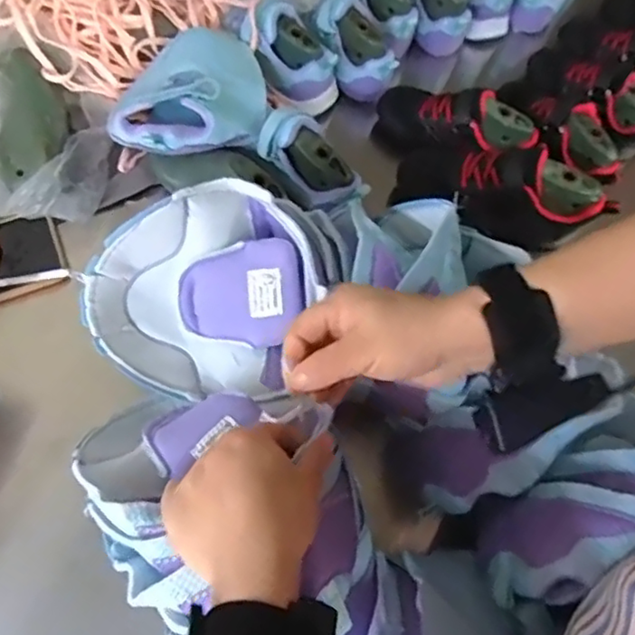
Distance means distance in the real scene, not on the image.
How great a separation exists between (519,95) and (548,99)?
30 millimetres

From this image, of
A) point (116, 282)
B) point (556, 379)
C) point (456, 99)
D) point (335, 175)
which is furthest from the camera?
point (456, 99)

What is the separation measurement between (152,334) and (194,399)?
0.061m

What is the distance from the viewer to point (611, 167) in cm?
59.5

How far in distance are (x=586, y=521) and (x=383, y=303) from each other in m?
0.180

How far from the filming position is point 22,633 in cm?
47.9

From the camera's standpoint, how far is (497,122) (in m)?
0.594

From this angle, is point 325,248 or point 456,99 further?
point 456,99

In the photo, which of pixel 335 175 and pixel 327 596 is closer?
pixel 327 596

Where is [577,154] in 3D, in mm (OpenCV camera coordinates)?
(251, -159, 609)

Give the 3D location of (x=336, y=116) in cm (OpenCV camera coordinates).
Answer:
(2.1, -22.4, 68.2)

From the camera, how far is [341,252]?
468 mm

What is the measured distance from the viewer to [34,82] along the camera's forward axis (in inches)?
22.93

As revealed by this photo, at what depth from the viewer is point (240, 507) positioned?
29.9cm

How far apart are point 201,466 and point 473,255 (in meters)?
0.273

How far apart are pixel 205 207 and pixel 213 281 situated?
0.185 ft

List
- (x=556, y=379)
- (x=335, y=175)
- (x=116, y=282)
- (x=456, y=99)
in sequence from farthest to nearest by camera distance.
(x=456, y=99)
(x=335, y=175)
(x=116, y=282)
(x=556, y=379)

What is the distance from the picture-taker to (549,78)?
656 mm

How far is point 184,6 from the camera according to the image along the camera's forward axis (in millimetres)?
637

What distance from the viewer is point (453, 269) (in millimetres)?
433

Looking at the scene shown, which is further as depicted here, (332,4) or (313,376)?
(332,4)

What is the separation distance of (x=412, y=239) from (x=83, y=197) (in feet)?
1.040

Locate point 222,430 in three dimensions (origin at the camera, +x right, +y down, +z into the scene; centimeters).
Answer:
(-6.2, 7.2, 39.6)
